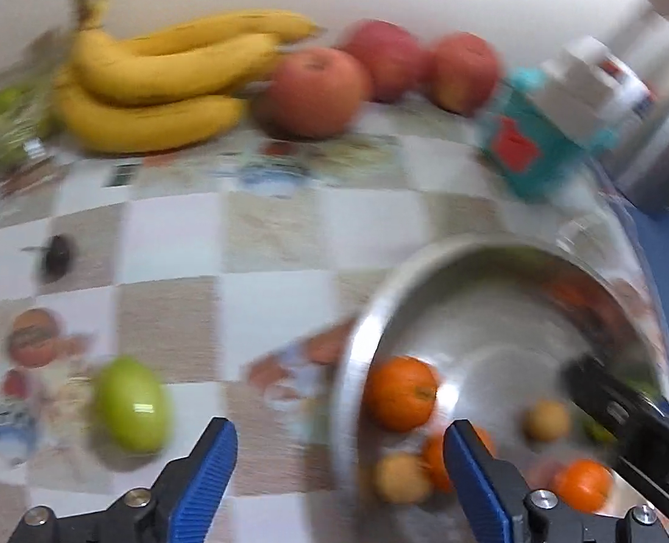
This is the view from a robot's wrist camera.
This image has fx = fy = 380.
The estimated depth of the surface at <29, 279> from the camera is 19 cm.
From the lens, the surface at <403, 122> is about 29 cm away.
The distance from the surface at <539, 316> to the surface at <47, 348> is 31 cm.
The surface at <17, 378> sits 16 cm from the camera.
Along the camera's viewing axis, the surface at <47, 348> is 17 cm out.
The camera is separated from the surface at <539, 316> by 22 cm.
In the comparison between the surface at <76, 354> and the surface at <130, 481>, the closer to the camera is the surface at <130, 481>.
